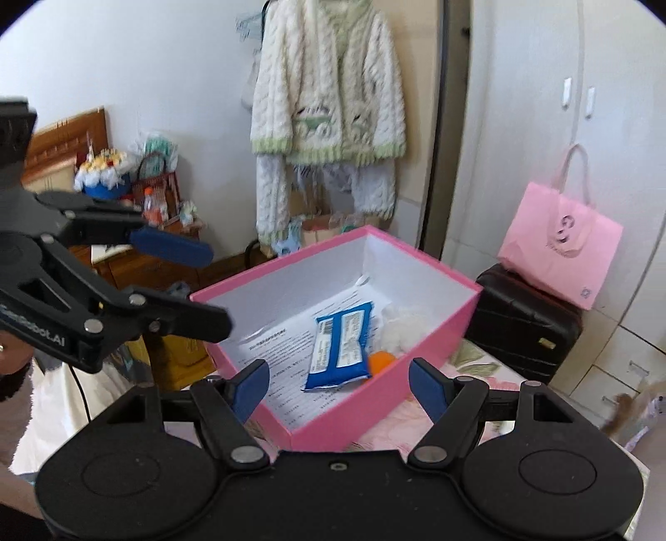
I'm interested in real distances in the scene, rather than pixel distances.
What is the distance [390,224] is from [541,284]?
2.533 ft

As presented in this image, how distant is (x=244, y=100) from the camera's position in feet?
3.987

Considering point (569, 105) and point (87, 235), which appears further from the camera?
point (569, 105)

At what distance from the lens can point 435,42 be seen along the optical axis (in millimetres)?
800

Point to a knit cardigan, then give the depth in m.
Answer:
[329, 104], 0.843 m

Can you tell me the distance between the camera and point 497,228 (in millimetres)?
901

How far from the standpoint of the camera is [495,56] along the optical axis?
0.626m

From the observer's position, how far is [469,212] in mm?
954

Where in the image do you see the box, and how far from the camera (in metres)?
(354, 420), 0.271 metres

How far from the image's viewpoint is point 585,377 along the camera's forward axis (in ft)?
2.719

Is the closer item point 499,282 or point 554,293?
point 554,293

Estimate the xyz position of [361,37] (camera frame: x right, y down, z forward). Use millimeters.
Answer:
(79, -868, 776)

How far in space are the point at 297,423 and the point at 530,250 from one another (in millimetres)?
748

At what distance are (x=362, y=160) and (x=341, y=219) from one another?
0.907 feet

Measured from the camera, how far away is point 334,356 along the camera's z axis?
36.6cm

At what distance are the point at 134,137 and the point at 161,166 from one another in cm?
21.1

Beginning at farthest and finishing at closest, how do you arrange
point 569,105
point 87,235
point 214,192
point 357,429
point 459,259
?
point 214,192 → point 459,259 → point 569,105 → point 357,429 → point 87,235

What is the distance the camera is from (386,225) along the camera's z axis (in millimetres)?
1371

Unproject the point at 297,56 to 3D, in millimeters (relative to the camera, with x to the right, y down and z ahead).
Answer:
(-120, -710, 718)

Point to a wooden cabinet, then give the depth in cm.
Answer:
(137,267), 100.1 cm
